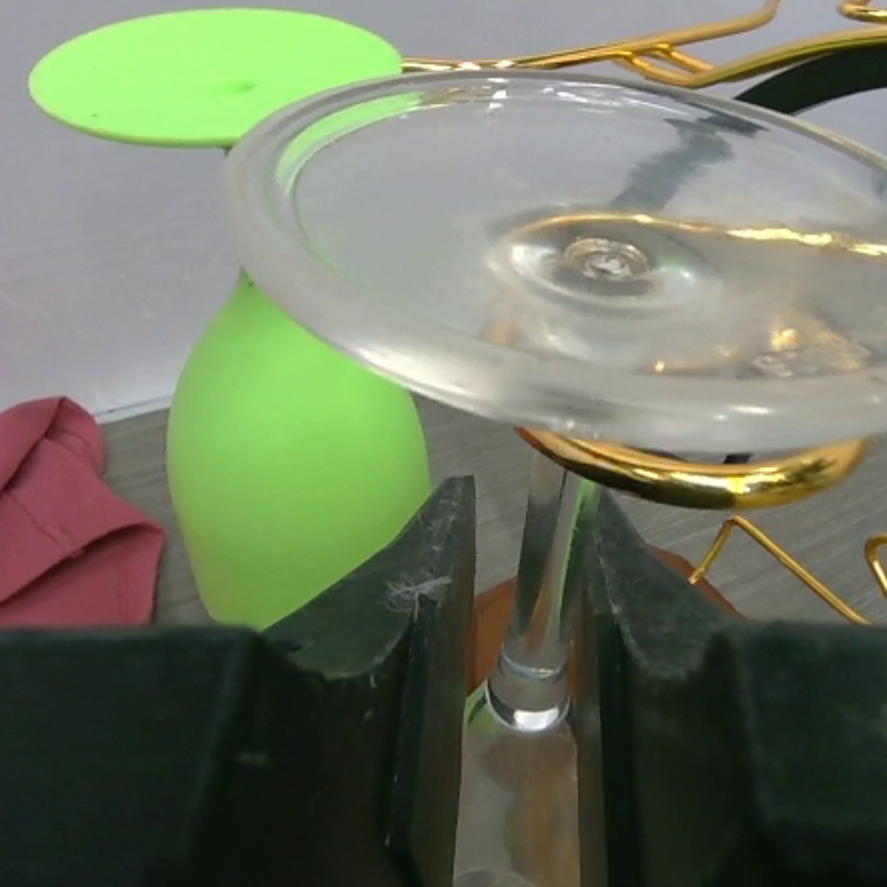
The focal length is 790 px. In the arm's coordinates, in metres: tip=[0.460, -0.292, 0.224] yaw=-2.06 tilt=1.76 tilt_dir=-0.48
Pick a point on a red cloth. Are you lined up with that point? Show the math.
Red cloth: pixel (11, 536)
Going straight down, the gripper lands: below the image
Gap right in the image ~ -0.212 m
Gap up in the image ~ 0.128 m
Image right, in the arm's axes = (cos(yaw), sin(yaw)) = (cos(-2.06), sin(-2.06)) = (-0.470, -0.883)
Image up, in the arm's axes = (-sin(yaw), cos(yaw)) = (0.883, -0.470)
Move = gap right * image right + gap up * image up = -0.212 * (-0.470, -0.883) + 0.128 * (0.883, -0.470) = (0.213, 0.127) m
Goal = tip + move = (0.460, -0.292) + (0.213, 0.127) = (0.673, -0.165) m
Distance to move = sqrt(0.213**2 + 0.127**2) = 0.248 m
Lined up (within 0.02 m)? 0.248 >= 0.02, so no
